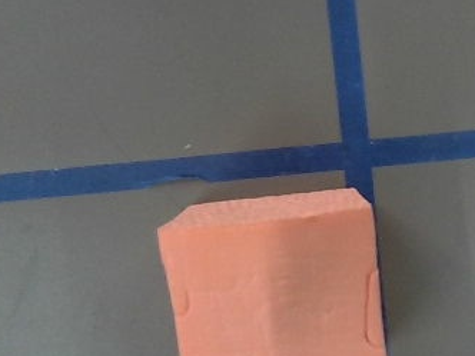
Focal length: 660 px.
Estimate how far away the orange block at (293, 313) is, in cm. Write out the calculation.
Real span ≈ 5.6 cm
Endpoints: (176, 327), (379, 304)
Span in pixels = √((379 - 176)² + (327 - 304)²) = 204 px
Distance from the camera = focal length · real span / span in pixels = 660 · 5.6 / 204 = 18.1 cm
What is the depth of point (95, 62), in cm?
22.9
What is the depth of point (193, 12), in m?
0.227
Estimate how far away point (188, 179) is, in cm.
23.5
